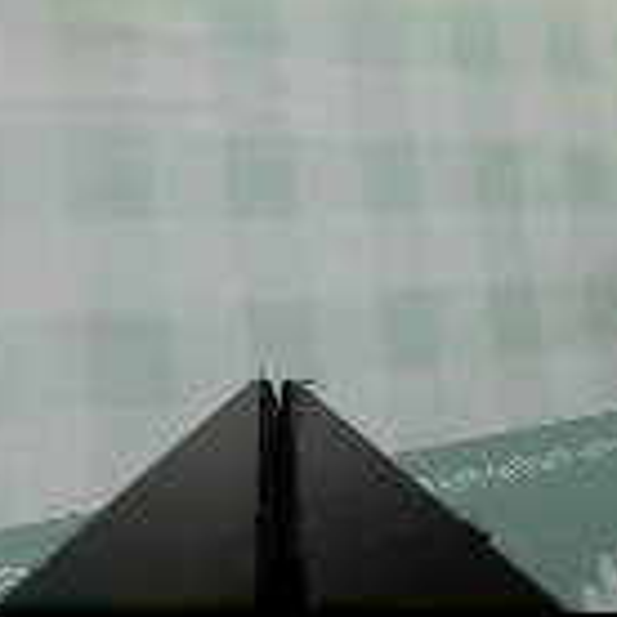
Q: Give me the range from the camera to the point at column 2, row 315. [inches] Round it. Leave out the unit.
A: 16
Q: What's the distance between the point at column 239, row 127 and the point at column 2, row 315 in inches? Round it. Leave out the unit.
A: 6
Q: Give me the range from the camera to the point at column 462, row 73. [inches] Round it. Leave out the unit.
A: 23
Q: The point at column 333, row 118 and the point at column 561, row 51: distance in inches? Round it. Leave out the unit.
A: 7
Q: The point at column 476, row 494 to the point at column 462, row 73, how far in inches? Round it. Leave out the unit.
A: 9
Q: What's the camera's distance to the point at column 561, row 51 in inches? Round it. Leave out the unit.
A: 25
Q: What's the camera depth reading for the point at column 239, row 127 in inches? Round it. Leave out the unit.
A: 19
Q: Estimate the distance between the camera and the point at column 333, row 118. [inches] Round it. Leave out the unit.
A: 20
